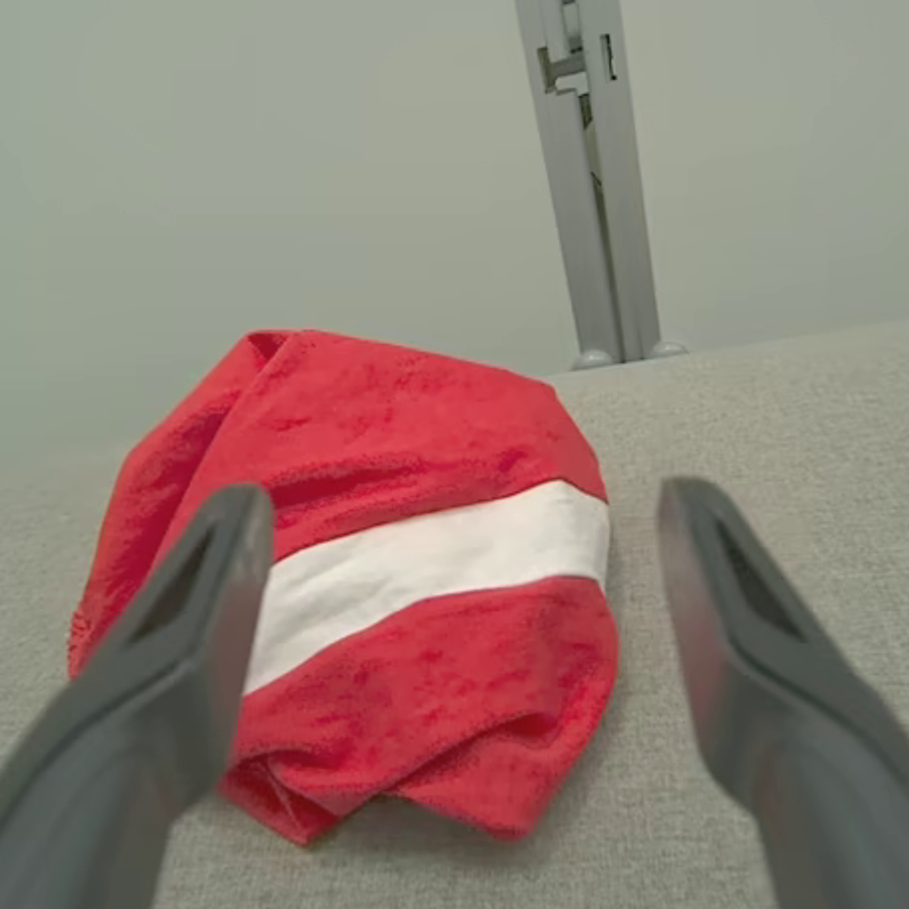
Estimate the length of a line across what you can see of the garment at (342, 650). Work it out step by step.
Real span ≈ 15.6 cm
Opposite edges: (295, 839), (417, 352)
Span in the image = √((417 − 295)² + (839 − 352)²) = 502 px
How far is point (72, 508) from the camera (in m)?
0.514
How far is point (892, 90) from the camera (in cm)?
73.8
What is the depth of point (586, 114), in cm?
79.6
